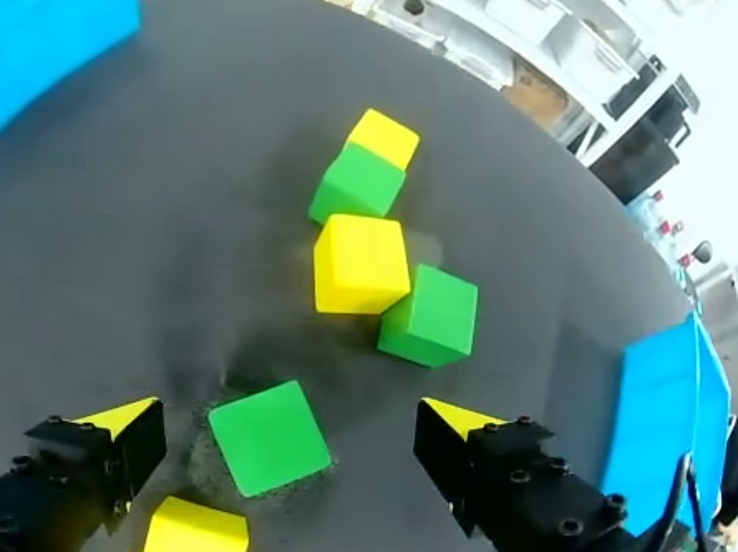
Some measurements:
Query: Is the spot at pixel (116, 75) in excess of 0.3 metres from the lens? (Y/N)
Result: N.
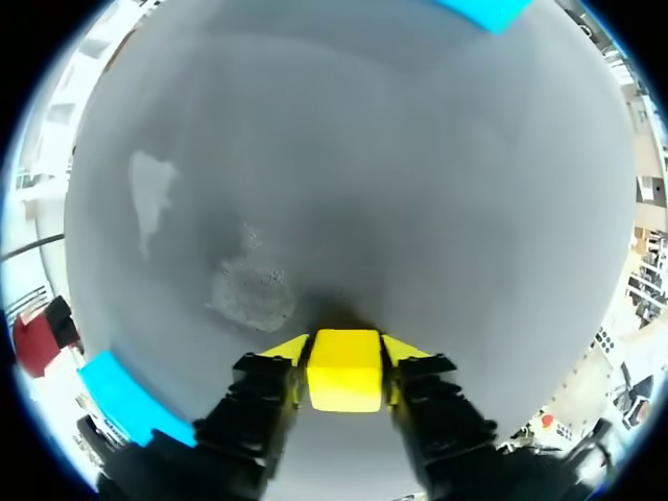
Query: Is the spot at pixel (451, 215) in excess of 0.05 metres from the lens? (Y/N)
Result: Y.
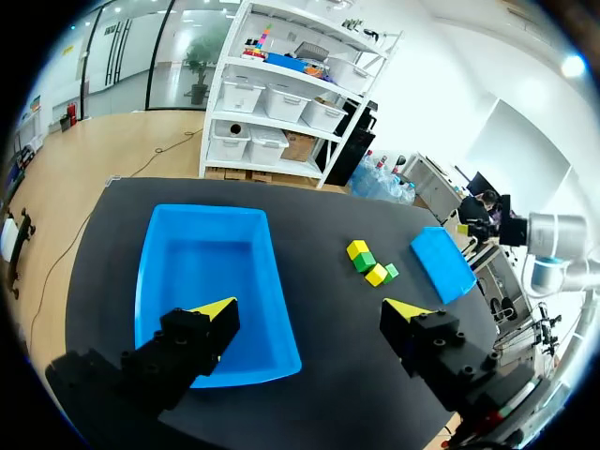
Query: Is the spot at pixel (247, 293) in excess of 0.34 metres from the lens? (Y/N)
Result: N.
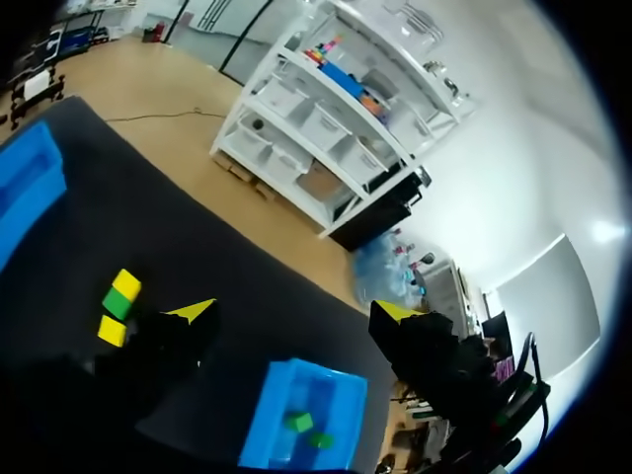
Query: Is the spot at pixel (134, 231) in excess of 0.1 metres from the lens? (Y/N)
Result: Y.
